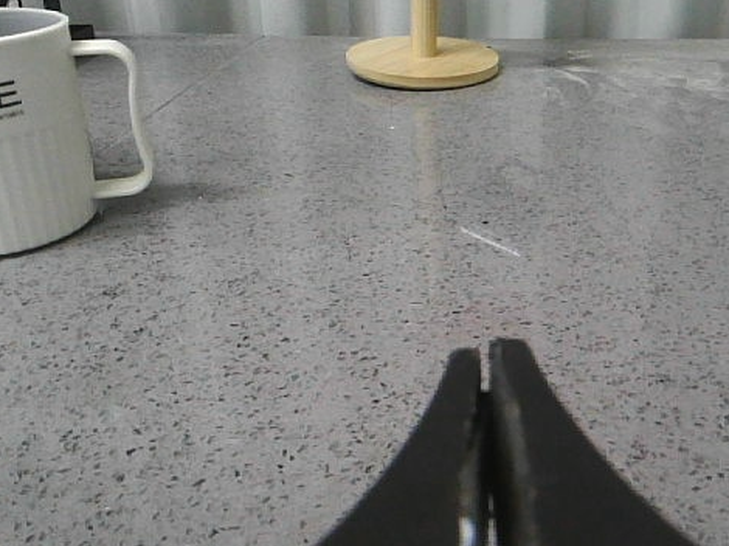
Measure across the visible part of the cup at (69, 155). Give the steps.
Real size ≈ 9.1 cm
Edge pixels: (69, 33), (69, 233)
Apparent size = 233 − 33 = 200 px
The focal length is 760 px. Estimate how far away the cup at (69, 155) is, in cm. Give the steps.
Distance = focal length × real size / apparent size = 760 × 9.1 / 200 = 34.6 cm
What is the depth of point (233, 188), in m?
0.412
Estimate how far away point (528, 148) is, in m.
0.472
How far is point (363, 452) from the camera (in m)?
0.233
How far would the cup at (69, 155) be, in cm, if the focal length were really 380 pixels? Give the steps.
Distance = focal length × real size / apparent size = 380 × 9.1 / 200 = 17.3 cm
